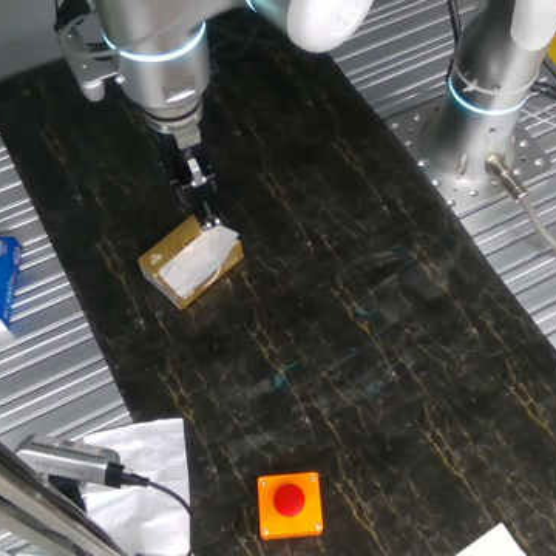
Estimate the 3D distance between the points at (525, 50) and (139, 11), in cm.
56.5
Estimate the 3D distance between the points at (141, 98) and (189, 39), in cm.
8.9
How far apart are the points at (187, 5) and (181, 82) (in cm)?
8.9
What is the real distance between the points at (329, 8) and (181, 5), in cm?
13.5
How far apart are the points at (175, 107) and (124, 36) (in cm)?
10.2
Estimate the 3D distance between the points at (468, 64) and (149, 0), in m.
0.559
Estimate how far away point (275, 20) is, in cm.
64.4
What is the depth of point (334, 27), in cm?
63.9
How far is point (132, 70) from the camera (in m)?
0.702
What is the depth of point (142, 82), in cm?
70.9
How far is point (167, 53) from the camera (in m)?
0.677
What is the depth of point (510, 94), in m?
1.046
